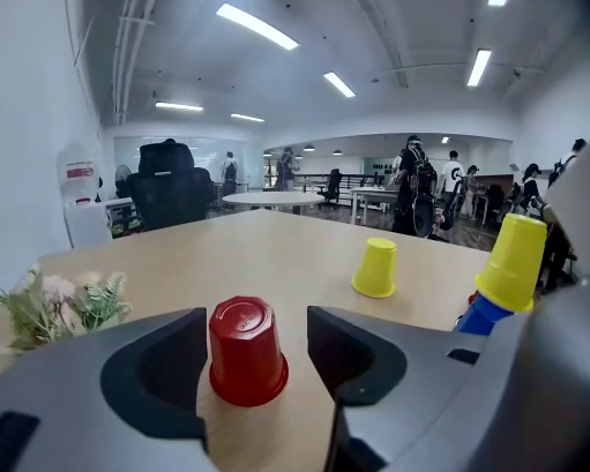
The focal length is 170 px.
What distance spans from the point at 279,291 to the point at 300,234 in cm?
28.7

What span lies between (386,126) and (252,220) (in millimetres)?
5084

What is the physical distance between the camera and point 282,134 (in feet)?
17.657

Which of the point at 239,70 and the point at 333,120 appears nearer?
the point at 239,70

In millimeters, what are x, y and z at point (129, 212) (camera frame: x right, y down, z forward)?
(-2234, -284, 1722)

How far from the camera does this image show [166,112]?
3245 millimetres

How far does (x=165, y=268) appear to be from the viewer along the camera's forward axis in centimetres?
30.6

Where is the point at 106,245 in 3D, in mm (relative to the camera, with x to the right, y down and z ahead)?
(-606, 45, 372)

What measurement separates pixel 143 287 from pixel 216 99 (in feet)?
19.573

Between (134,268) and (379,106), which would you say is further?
(379,106)

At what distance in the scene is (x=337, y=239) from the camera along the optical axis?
1.677 feet

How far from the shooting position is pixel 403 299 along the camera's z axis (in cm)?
25.4

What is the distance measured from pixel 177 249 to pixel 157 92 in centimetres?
526.6

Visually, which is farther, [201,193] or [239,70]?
[239,70]

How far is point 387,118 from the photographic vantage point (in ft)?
12.749

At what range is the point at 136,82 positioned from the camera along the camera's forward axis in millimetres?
2096

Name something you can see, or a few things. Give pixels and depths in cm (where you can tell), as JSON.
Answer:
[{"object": "lone yellow cup", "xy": [375, 268], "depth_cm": 25.9}, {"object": "upside-down red cup", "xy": [246, 352]}]

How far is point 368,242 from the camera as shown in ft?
0.881
